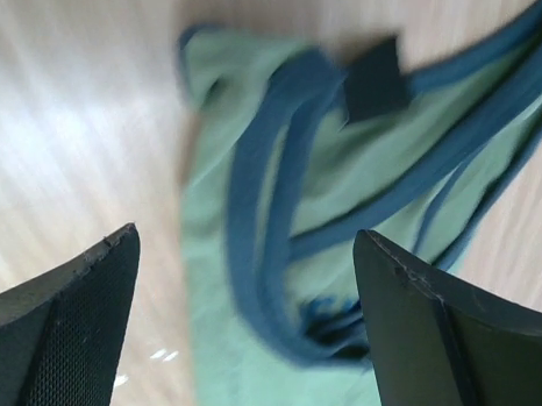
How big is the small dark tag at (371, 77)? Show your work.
Real span ≈ 3.2 cm
Opposite edges: (365, 50), (380, 114)
Span in the image = √((380 − 365)² + (114 − 50)²) = 66 px
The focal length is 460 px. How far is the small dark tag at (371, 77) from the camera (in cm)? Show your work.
Depth = focal length × real span / span in the image = 460 × 3.2 / 66 = 22.3 cm
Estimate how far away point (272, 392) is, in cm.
39.6
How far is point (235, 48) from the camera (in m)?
0.169
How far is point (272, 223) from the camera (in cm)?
24.1
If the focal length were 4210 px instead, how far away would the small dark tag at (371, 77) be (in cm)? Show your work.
Depth = focal length × real span / span in the image = 4210 × 3.2 / 66 = 204.1 cm
